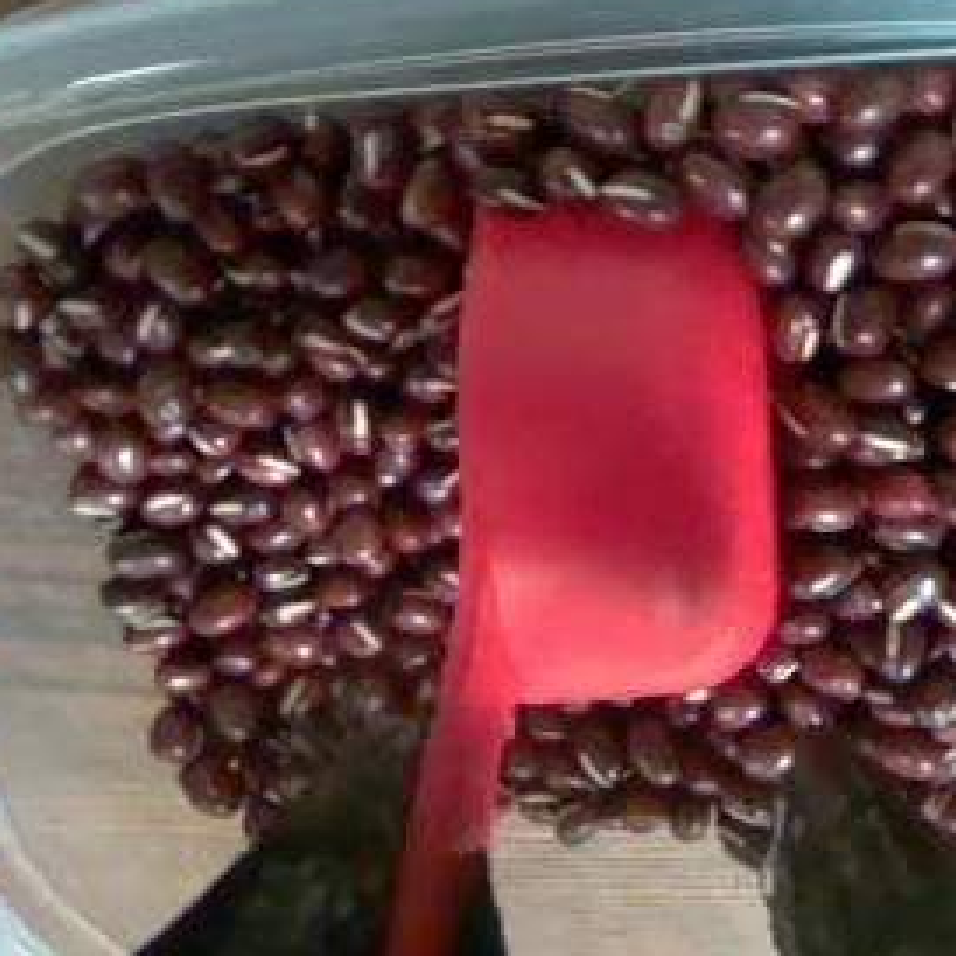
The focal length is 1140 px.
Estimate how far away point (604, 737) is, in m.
0.130
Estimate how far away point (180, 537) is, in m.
0.127
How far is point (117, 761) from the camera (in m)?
0.199
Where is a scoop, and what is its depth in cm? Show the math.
Pixel: (614, 600)
Edges: (462, 594), (768, 629)
Span in the image = √((768 − 462)² + (629 − 594)²) = 308 px
Actual span ≈ 2.9 cm
Distance from the camera = focal length × actual span ÷ span in the image = 1140 × 2.9 ÷ 308 = 10.7 cm
